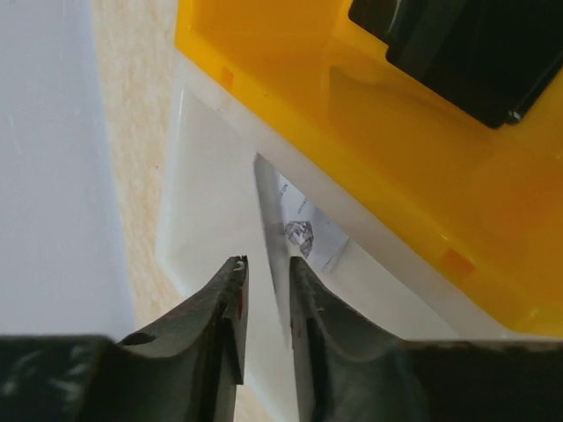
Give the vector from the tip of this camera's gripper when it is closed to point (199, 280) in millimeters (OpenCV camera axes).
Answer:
(-37, 15, 49)

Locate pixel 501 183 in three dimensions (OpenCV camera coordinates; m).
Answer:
(0.062, -0.008, 0.107)

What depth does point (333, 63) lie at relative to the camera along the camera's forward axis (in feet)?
0.479

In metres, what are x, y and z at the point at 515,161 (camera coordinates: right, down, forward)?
(0.076, -0.016, 0.124)

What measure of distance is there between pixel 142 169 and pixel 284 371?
290mm

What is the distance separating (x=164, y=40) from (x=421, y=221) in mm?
280

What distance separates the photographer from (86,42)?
16.14 inches

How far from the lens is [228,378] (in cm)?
10.4

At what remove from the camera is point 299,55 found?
0.142 meters

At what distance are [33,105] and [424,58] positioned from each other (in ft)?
1.364

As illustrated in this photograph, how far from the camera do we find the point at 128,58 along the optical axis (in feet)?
1.145

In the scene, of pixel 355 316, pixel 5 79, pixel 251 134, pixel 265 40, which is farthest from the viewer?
pixel 5 79

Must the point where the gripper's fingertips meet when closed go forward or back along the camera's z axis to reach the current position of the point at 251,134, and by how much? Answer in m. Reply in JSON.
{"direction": "back", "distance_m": 0.026}

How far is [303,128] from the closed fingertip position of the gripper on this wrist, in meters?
0.064

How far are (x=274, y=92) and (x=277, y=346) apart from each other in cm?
12.6

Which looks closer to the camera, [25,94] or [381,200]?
[381,200]

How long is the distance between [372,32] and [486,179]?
91 mm

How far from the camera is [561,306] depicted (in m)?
0.073

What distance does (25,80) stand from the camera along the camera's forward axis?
39.2 centimetres

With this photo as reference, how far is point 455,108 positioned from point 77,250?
0.498 m

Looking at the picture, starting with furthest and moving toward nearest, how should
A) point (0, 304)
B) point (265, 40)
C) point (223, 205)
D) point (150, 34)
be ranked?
point (0, 304), point (150, 34), point (223, 205), point (265, 40)

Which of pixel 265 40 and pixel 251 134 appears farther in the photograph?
pixel 265 40

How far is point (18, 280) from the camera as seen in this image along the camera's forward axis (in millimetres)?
463

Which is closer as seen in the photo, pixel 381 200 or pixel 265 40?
pixel 381 200

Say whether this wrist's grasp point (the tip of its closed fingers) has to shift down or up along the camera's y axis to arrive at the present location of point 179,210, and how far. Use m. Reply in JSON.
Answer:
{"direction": "up", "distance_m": 0.022}

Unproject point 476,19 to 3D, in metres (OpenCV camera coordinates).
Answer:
(0.069, -0.068, 0.135)

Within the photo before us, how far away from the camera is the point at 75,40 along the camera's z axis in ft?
1.339
